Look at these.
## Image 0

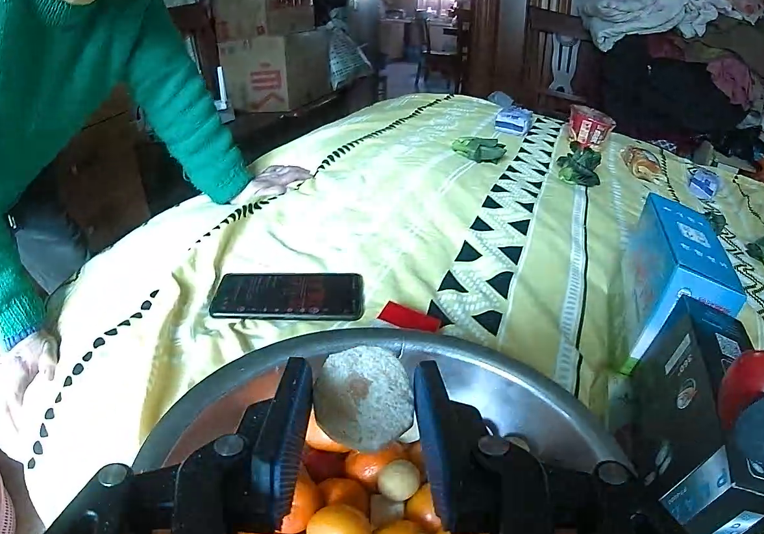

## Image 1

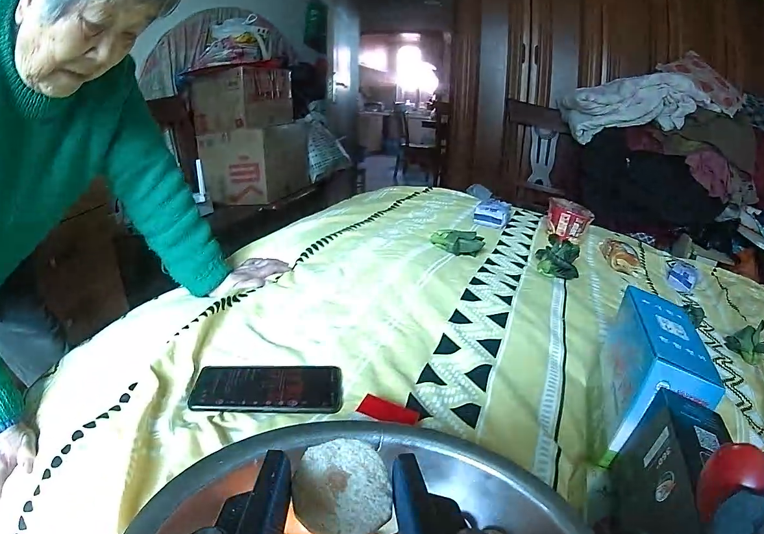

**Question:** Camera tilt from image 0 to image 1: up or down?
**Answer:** up

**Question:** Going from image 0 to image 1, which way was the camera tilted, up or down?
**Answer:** up

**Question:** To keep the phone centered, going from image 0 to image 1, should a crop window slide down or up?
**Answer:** down

